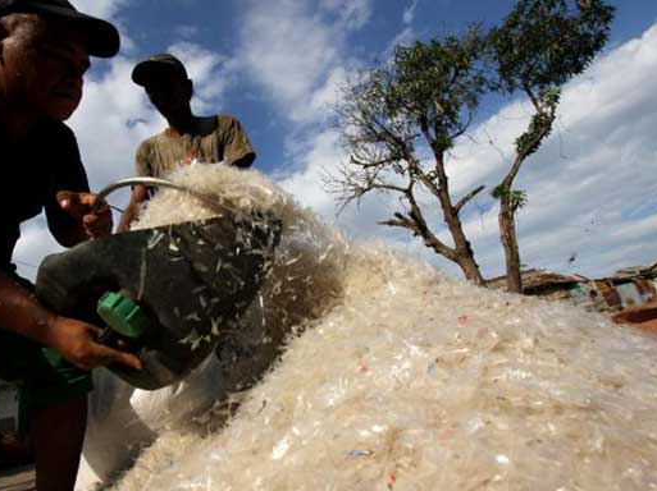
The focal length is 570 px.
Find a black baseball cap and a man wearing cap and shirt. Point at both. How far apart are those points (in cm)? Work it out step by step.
Black baseball cap: at (158, 69), depth: about 244.0 cm
Man wearing cap and shirt: at (181, 129), depth: about 249.7 cm
Offset in the image plane: about 26.3 cm
Depth offset = 249.7 - 244.0 = 5.7 cm
Total distance = sqrt(offset in the image plane^2 + depth offset^2) = sqrt(26.3^2 + 5.7^2) = 26.9 cm
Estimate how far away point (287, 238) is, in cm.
102.8
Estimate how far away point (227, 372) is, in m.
1.077
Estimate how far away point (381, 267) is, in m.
1.041
